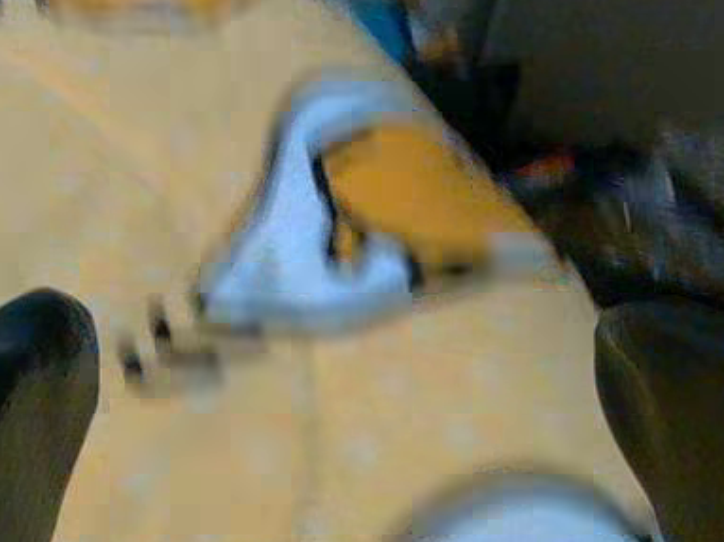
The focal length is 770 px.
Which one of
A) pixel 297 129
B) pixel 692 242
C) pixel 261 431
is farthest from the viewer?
pixel 692 242

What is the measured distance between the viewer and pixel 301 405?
8.25 inches

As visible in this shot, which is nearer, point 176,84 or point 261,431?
point 261,431

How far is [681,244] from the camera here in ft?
2.945

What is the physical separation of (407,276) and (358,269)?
0.054ft

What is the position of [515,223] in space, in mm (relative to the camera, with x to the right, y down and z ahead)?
(58, -18, 299)

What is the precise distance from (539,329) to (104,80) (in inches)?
8.13

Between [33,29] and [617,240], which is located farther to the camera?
[617,240]

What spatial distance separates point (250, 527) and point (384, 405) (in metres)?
0.053

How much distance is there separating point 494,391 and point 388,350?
0.033 meters

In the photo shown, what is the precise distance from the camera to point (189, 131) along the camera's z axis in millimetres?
296

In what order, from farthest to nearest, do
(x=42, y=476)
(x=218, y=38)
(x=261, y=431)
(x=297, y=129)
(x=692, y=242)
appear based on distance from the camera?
(x=692, y=242)
(x=218, y=38)
(x=297, y=129)
(x=261, y=431)
(x=42, y=476)

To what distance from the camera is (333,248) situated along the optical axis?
258 mm

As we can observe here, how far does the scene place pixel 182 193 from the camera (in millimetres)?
265

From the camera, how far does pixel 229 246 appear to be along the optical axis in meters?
0.249

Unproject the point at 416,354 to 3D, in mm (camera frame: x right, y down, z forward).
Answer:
(16, 25, 231)

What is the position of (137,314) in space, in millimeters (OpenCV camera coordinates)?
(-67, 13, 220)

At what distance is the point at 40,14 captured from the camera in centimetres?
35.9

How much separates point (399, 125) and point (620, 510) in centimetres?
18.1

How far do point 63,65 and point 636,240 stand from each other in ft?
2.465

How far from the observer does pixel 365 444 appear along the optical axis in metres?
0.204

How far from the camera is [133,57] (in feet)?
1.111

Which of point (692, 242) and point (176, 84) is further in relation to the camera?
point (692, 242)
